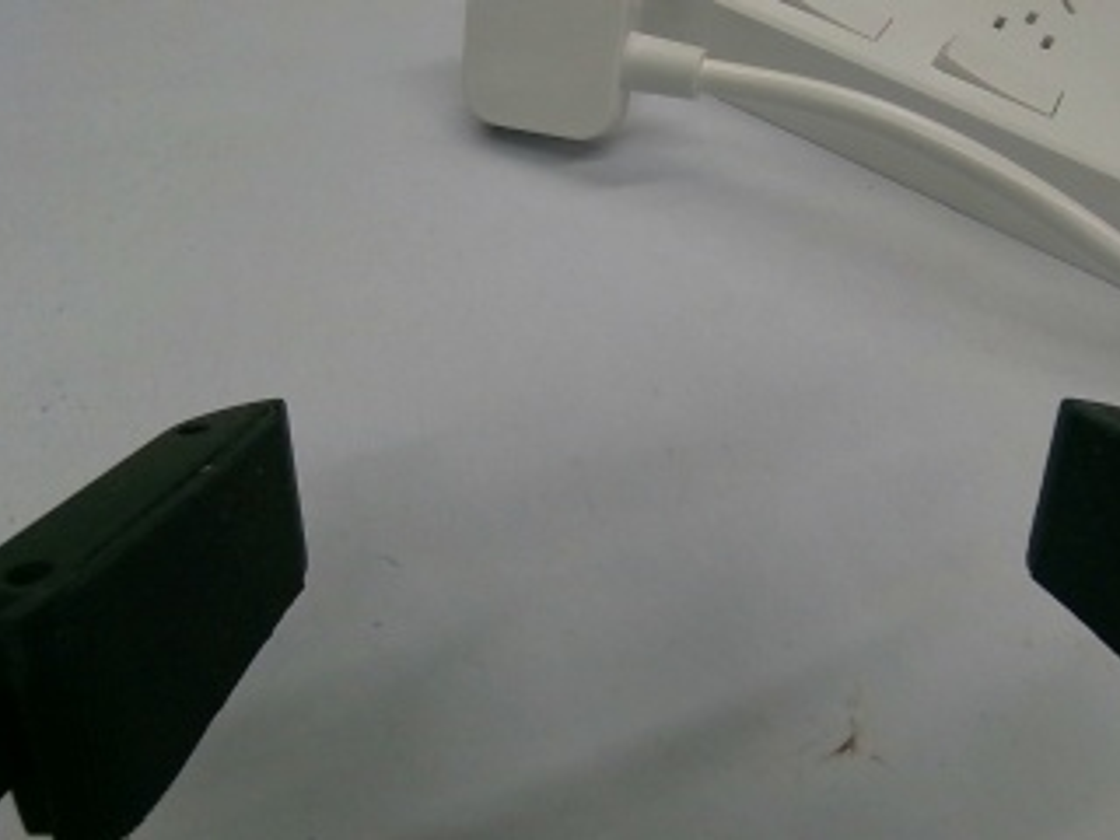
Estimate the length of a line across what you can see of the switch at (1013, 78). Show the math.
Actual size ≈ 2.8 cm
Edge pixels: (947, 49), (1059, 98)
Size in the image = √((1059 − 947)² + (98 − 49)²) = 122 px
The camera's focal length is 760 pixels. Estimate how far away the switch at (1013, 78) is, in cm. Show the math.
Distance = focal length × actual size ÷ size in the image = 760 × 2.8 ÷ 122 = 17.4 cm
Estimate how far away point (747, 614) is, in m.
0.13
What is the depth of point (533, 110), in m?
0.17
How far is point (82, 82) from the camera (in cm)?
17.4
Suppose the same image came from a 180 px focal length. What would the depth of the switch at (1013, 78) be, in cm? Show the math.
Distance = focal length × actual size ÷ size in the image = 180 × 2.8 ÷ 122 = 4.1 cm
